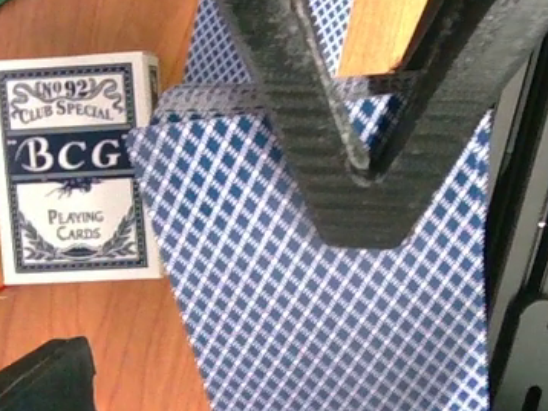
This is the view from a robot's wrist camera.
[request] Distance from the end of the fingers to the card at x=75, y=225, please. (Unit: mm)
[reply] 169mm.
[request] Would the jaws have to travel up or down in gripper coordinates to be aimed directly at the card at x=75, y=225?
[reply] Down.
